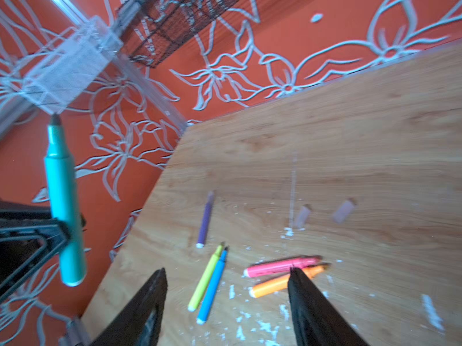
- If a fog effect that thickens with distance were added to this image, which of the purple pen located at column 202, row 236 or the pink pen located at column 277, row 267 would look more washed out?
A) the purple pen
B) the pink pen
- A) the purple pen
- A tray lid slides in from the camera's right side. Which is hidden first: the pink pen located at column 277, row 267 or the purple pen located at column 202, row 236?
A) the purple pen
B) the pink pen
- B) the pink pen
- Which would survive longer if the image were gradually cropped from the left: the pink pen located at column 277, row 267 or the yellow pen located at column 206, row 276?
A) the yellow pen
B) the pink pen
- B) the pink pen
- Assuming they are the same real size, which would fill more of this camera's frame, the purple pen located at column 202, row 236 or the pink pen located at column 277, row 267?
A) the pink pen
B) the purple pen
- A) the pink pen
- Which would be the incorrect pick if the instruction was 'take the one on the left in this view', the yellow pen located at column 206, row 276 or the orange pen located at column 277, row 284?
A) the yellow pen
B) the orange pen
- B) the orange pen
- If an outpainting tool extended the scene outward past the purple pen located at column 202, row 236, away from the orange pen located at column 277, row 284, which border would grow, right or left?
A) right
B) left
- B) left
